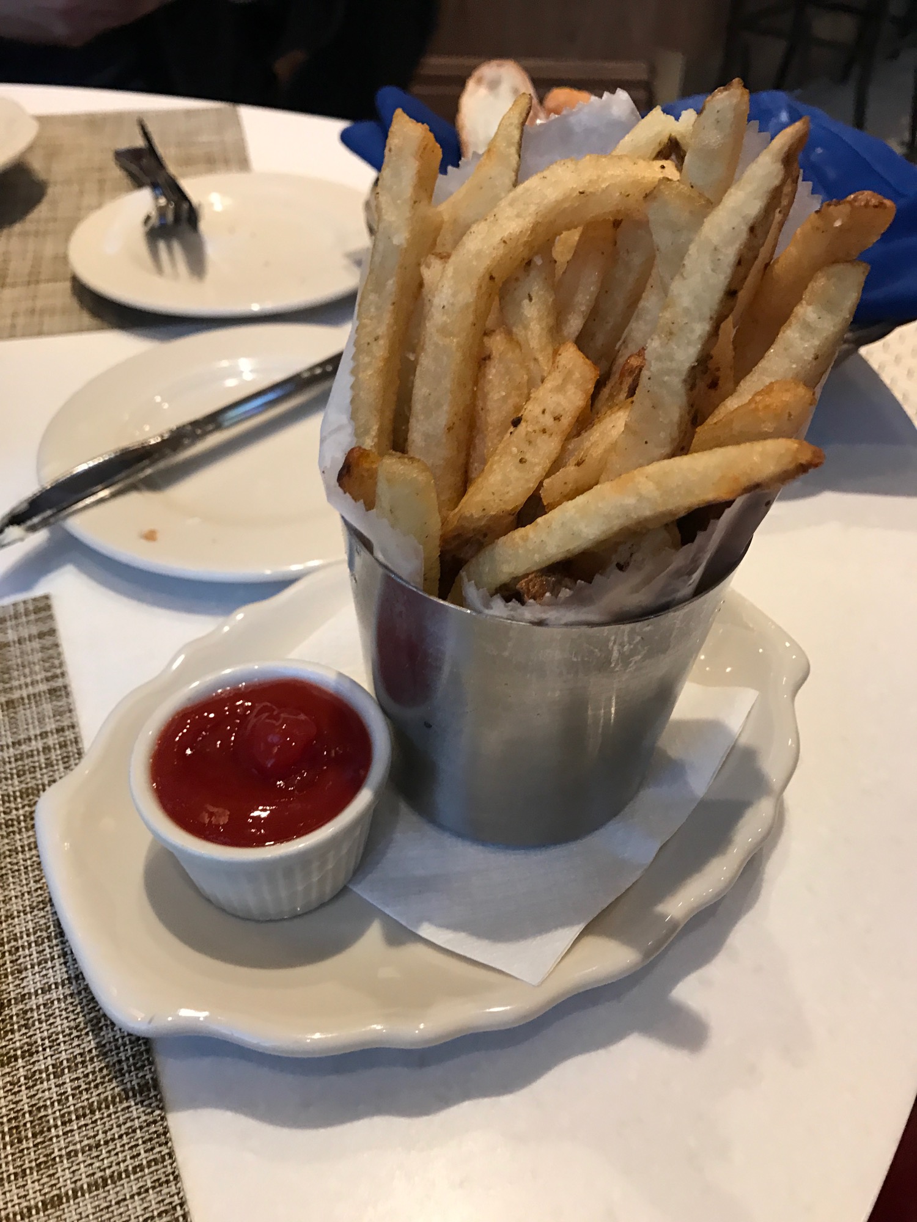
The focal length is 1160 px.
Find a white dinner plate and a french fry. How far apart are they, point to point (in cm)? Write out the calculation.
White dinner plate: pixel (347, 936), depth ≈ 32.9 cm
French fry: pixel (640, 504), depth ≈ 26.7 cm
Gap across the image ≈ 13.8 cm
Depth gap = 32.9 - 26.7 = 6.2 cm
Straight-line distance = sqrt(gap across the image^2 + depth gap^2) = sqrt(13.8^2 + 6.2^2) = 15.1 cm
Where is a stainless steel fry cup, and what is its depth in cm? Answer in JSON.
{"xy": [519, 706], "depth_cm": 32.0}
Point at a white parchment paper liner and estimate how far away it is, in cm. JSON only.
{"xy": [609, 584], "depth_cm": 29.1}
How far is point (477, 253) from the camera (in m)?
0.300
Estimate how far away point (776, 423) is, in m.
0.268
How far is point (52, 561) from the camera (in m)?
0.453
